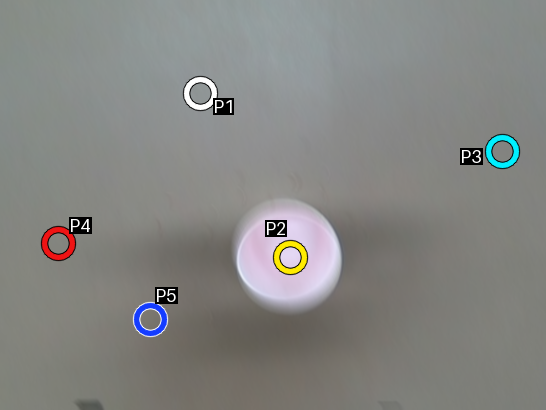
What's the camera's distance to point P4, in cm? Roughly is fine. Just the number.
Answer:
42
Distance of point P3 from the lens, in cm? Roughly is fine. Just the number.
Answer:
41
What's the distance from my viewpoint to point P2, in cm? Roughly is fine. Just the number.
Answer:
41
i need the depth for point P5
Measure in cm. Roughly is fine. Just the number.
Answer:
43
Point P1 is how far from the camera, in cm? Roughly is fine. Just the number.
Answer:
40
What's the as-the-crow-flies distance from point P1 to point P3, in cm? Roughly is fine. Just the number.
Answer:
27
